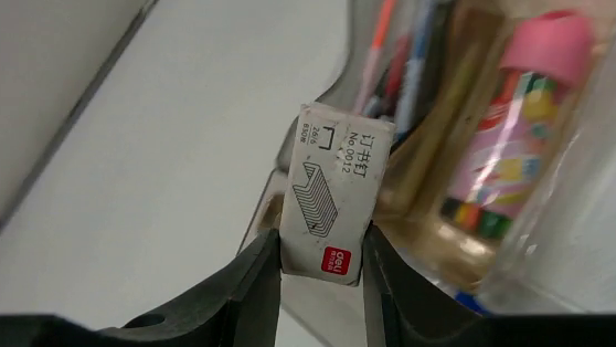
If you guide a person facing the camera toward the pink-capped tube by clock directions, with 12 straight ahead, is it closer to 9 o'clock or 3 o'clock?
9 o'clock
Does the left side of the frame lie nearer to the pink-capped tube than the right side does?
no
